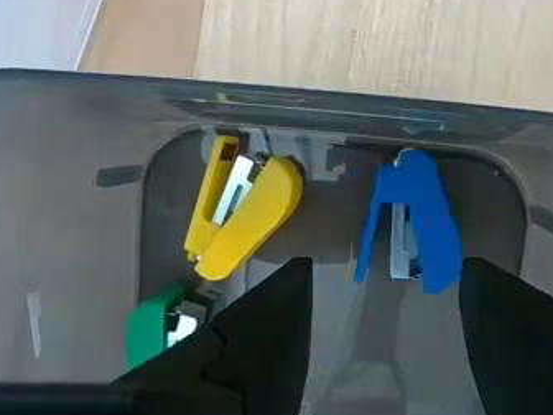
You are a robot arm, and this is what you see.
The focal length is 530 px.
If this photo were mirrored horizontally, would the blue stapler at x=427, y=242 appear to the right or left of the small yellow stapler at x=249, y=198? left
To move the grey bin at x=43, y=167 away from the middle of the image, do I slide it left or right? left
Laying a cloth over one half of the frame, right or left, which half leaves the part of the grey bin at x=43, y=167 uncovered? right
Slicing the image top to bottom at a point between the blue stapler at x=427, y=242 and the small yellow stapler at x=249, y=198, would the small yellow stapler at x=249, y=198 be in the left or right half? left
